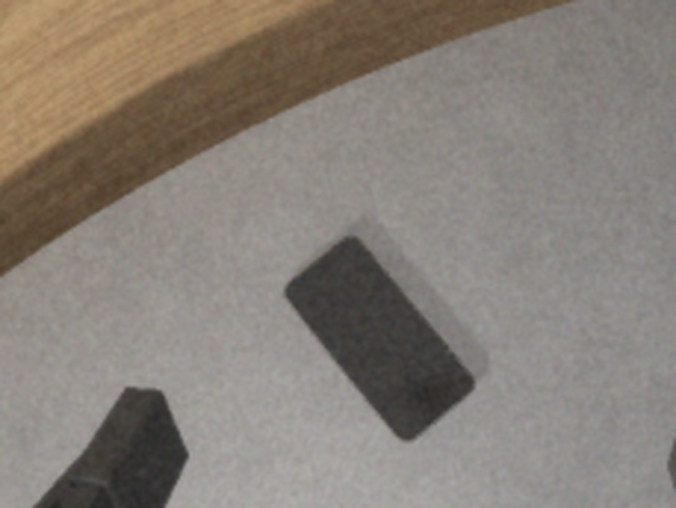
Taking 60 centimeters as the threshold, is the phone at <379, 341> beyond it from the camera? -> no
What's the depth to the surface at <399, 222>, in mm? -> 418 millimeters
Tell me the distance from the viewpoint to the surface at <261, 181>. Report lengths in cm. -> 44.4 centimeters
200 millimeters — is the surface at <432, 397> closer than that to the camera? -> no
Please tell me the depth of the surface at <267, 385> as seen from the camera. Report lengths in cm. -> 40.5 centimeters
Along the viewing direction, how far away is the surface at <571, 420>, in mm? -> 363 millimeters
